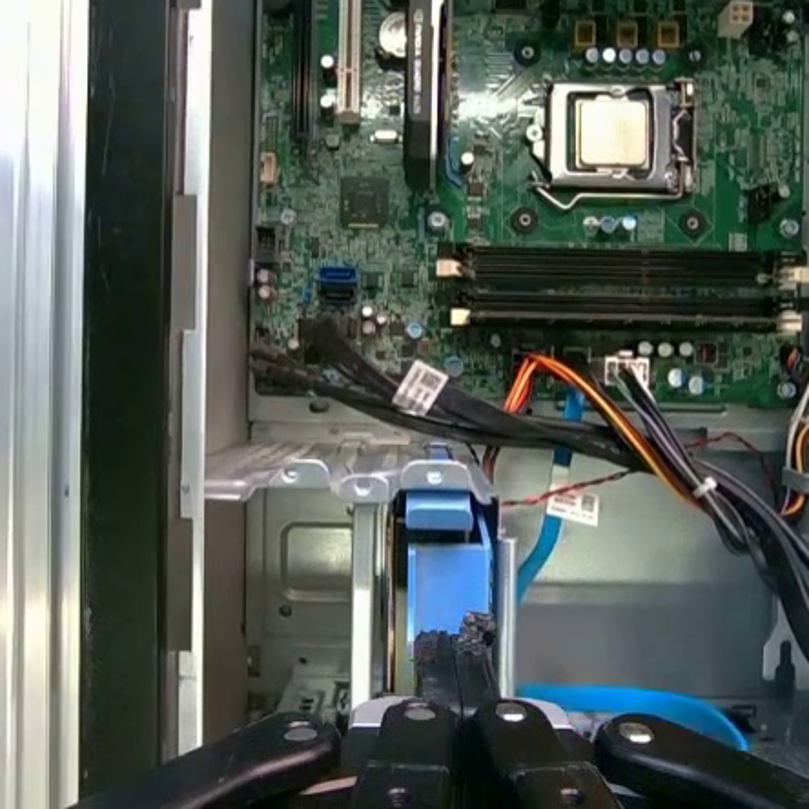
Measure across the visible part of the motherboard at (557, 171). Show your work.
Real span ≈ 24.2 cm
Edges: (257, 171), (804, 171)
Span in pixels = 804 - 257 = 547 px
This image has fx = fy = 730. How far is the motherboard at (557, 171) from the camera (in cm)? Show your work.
Depth = focal length * real span / span in pixels = 730 * 24.2 / 547 = 32.3 cm
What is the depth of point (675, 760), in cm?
10.5
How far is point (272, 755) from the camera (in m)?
0.102
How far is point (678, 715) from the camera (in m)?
0.218
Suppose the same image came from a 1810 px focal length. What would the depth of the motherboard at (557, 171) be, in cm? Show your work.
Depth = focal length * real span / span in pixels = 1810 * 24.2 / 547 = 80.1 cm
